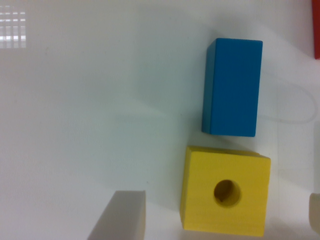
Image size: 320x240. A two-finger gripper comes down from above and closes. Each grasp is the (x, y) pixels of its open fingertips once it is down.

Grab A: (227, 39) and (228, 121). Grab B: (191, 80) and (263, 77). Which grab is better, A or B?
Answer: B

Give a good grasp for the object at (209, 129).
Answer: [[189, 88], [265, 91]]

